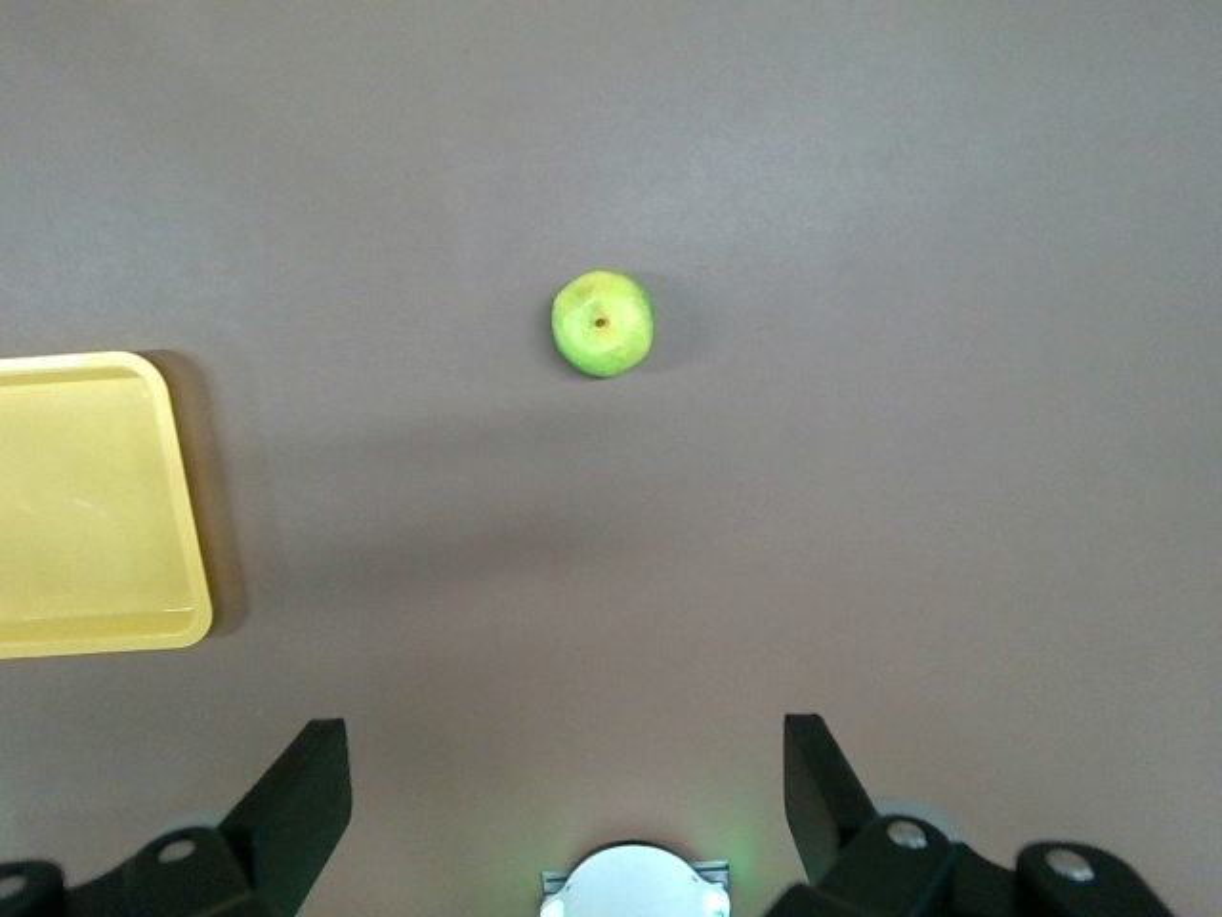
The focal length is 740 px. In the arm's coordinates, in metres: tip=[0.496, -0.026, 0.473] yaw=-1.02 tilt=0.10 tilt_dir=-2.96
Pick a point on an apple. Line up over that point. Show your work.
Apple: at (602, 323)
Going straight down, the gripper lands at: (618, 414)
Error right in the picture ≈ -0.010 m
Error up in the picture ≈ 0.078 m
Picture right, in the arm's axes = (cos(yaw), sin(yaw)) = (cos(-1.02), sin(-1.02)) = (0.523, -0.852)
Picture up, in the arm's axes = (-sin(yaw), cos(yaw)) = (0.852, 0.523)
Move = error right × picture right + error up × picture up = -0.010 × (0.523, -0.852) + 0.078 × (0.852, 0.523) = (0.061, 0.049) m
Target = tip + move = (0.496, -0.026) + (0.061, 0.049) = (0.557, 0.023) m
Distance to move = √(0.061² + 0.049²) = 0.078 m
Already lined up (within 0.02 m)? 0.078 ≥ 0.02, so no
